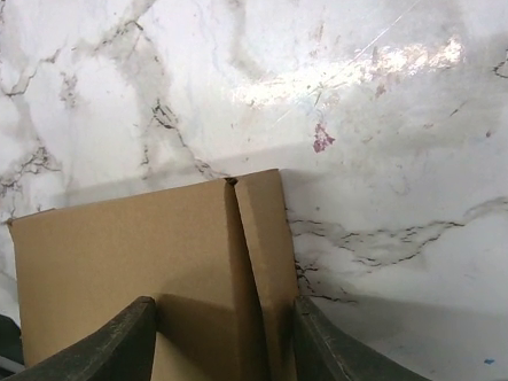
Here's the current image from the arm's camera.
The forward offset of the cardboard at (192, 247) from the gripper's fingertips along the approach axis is 11 millimetres.
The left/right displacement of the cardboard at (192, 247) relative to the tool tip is 10 millimetres left.
